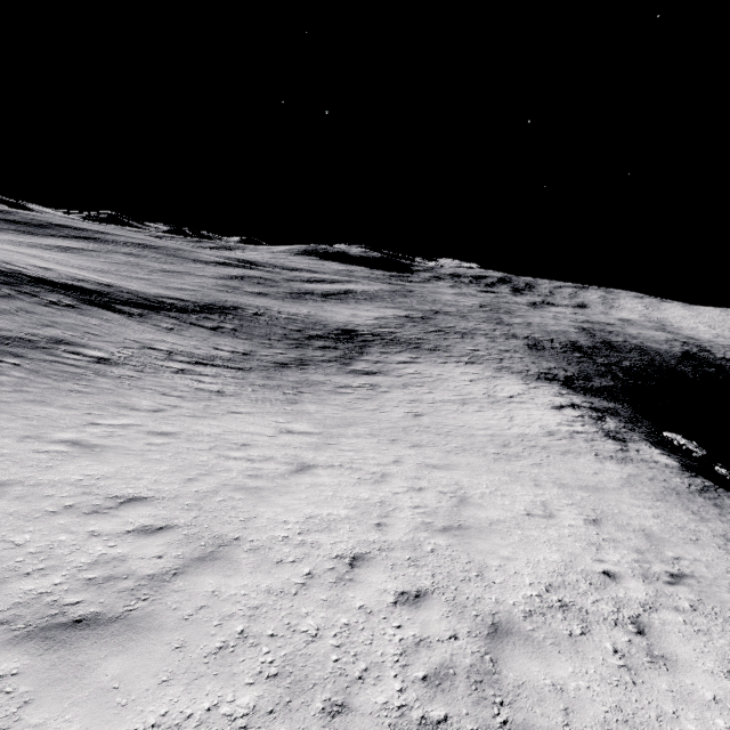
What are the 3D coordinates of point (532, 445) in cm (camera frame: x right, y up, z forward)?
(688, -331, 1502)

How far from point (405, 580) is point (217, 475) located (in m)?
4.92

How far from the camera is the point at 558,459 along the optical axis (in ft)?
44.7

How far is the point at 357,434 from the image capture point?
14.3 meters

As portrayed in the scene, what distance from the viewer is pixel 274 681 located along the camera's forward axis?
11.8 feet

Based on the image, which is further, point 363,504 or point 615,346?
point 615,346

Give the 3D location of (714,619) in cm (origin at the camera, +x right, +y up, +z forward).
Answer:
(535, -390, 558)

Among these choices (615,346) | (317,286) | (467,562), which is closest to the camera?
(467,562)

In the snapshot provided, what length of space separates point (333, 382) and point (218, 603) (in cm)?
1871

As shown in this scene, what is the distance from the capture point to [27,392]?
36.9ft

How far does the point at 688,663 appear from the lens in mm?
4629

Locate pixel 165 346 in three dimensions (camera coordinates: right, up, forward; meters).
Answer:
(-12.38, 1.17, 22.70)

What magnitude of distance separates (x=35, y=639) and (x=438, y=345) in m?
38.3

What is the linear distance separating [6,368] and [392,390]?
1784 centimetres

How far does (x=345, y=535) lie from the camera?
657 centimetres

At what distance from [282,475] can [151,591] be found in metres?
4.56

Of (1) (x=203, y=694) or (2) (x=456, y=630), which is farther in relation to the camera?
(2) (x=456, y=630)

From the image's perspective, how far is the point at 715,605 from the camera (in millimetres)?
5980

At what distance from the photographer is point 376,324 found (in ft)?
152

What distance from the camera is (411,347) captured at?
37.3 m

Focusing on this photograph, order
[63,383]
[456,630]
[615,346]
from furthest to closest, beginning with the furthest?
[615,346] → [63,383] → [456,630]

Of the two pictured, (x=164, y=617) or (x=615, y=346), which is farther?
(x=615, y=346)

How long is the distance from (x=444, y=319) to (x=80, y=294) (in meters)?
45.4
